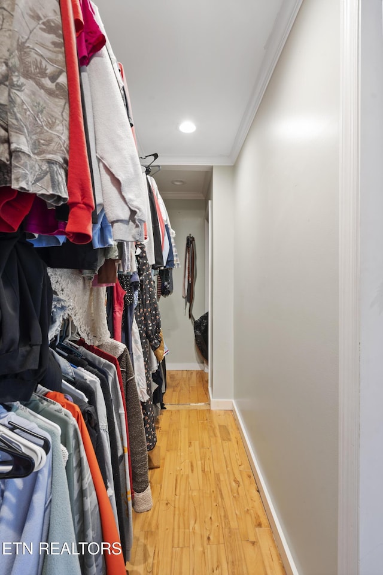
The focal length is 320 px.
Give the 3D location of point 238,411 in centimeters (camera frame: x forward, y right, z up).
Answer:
(273, 40, -106)

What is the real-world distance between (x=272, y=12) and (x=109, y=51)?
2.99ft

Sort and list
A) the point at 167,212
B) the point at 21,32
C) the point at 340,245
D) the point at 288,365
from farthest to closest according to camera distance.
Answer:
1. the point at 167,212
2. the point at 288,365
3. the point at 340,245
4. the point at 21,32

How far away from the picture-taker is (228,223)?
3.02m

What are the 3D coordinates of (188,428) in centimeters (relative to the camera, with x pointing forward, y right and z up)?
(266, -2, -117)

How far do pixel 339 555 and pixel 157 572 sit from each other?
0.84 m

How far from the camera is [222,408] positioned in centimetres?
305

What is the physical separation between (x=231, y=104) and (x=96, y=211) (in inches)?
69.6

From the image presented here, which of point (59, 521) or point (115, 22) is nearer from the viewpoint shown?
point (59, 521)

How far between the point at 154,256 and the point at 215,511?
1.47 m

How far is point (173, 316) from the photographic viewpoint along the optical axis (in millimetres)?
4352

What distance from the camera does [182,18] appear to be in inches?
54.5

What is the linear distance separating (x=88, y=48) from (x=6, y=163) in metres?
0.38

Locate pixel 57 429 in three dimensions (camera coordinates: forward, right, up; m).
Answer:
(0.78, -0.33, -0.35)

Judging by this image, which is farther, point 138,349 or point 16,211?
point 138,349

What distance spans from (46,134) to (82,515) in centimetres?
92

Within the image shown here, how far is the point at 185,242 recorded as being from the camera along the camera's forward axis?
14.4 feet

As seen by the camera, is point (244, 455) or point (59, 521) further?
point (244, 455)

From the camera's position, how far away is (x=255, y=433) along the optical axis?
6.66 ft

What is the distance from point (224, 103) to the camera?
6.76ft

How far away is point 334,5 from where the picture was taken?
37.9 inches

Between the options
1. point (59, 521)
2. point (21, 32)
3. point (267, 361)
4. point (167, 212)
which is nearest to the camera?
point (21, 32)

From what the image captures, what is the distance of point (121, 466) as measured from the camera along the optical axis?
118 cm
